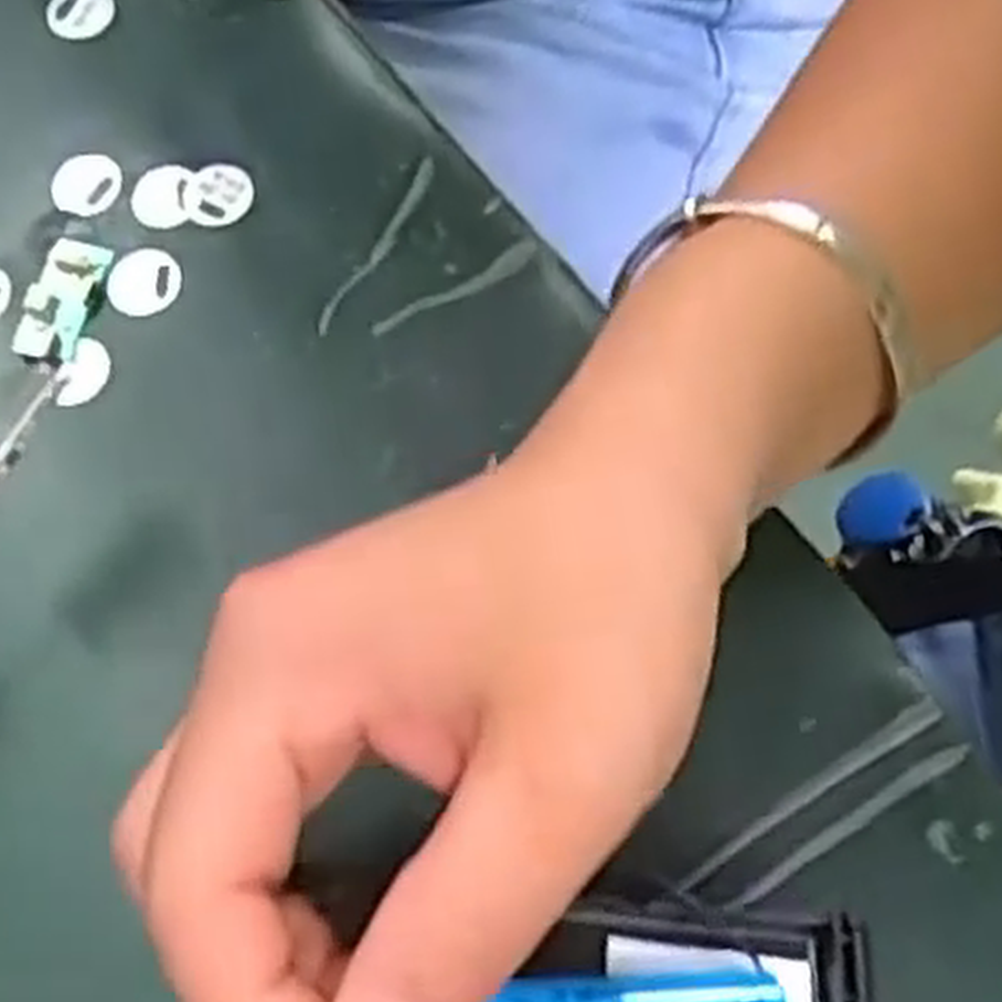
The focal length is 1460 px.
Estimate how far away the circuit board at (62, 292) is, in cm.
33.9
